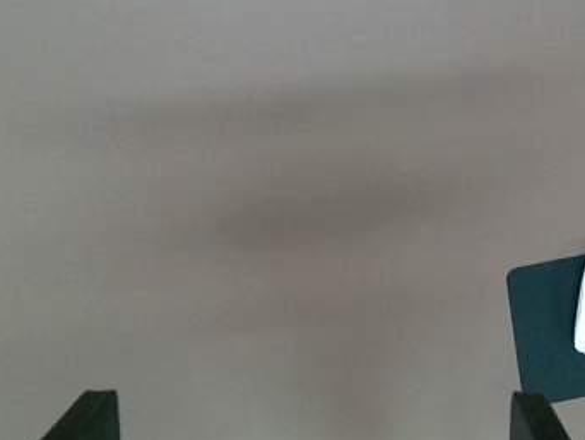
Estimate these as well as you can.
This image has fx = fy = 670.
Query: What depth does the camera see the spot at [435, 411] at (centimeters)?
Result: About 68.6 centimeters.
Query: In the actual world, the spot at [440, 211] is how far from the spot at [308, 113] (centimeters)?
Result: About 15.1 centimeters.
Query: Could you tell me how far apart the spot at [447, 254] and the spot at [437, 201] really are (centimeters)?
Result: About 5.5 centimeters.
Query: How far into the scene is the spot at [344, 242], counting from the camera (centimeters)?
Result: About 61.7 centimeters.
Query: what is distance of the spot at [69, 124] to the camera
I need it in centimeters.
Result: About 58.4 centimeters.
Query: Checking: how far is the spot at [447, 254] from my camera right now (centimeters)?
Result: About 61.8 centimeters.
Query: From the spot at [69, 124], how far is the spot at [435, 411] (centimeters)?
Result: About 44.9 centimeters.
